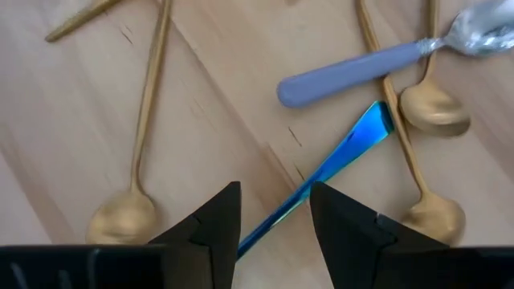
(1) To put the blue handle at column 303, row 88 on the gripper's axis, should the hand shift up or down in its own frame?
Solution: In the end effector's frame, the vertical direction toward the blue handle at column 303, row 88 is up.
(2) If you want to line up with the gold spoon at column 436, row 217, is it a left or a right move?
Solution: Compared with the jaws, the gold spoon at column 436, row 217 is off to the right.
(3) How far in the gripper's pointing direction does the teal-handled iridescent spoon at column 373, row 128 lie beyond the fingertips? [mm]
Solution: Moving straight along its axis, the tool tip reaches the level of the teal-handled iridescent spoon at column 373, row 128 after 54 mm.
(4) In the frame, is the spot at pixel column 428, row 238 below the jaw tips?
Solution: Yep.
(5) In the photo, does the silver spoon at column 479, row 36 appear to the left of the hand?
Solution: Nope
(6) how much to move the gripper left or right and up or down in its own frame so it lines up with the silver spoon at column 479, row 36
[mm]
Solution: To center the silver spoon at column 479, row 36 on the tool axis, the gripper moves 122 mm to the right and 62 mm up.
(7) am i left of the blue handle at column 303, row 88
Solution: Yep
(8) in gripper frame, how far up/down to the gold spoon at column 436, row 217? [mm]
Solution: The gripper's vertical error to the gold spoon at column 436, row 217, expressed in its own frame, is 32 mm down.
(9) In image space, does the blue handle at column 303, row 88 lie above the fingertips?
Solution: Yep.
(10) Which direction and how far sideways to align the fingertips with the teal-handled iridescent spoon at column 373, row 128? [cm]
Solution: In the left-right direction, the teal-handled iridescent spoon at column 373, row 128 is displaced from the claw by 6.0 cm to the right.
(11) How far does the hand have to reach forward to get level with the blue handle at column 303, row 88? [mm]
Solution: Moving straight along its axis, the tool tip reaches the level of the blue handle at column 303, row 88 after 52 mm.
